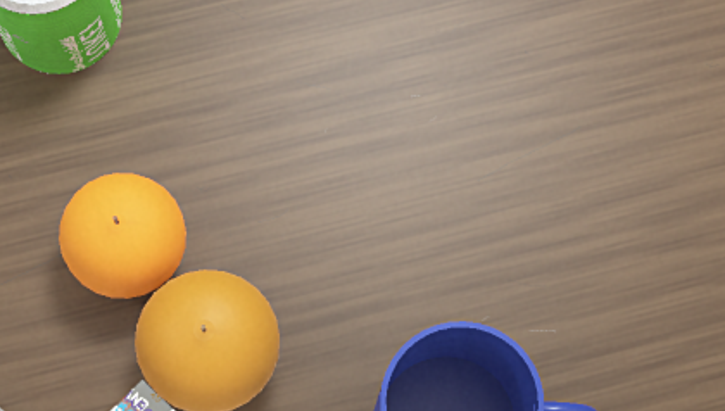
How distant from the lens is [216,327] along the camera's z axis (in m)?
0.927

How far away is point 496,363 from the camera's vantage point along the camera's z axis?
0.964 meters

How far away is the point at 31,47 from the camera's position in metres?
0.990

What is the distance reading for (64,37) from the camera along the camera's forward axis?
0.975 meters

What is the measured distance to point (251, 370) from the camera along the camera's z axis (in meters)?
0.935
